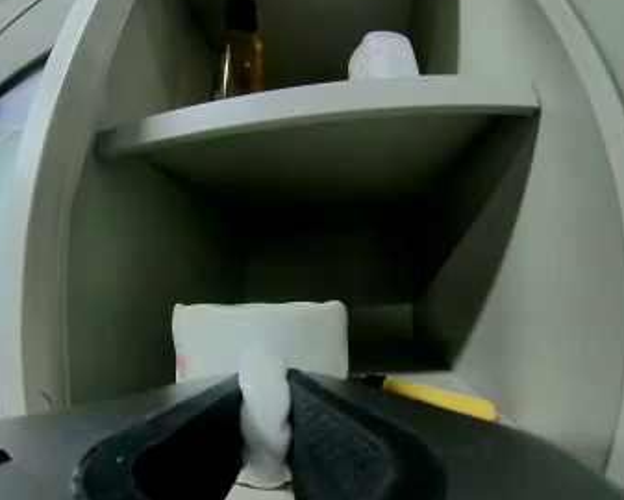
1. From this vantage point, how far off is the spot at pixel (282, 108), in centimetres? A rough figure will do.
14 centimetres.
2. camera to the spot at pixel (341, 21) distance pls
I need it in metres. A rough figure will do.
The spot at pixel (341, 21) sits about 0.31 metres away.
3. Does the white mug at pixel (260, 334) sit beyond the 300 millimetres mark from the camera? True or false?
False.
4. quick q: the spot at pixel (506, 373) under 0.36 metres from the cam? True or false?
True.
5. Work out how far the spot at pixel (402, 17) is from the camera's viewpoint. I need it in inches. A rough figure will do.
The camera is 12 inches from the spot at pixel (402, 17).
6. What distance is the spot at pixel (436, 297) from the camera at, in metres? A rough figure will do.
About 0.35 metres.
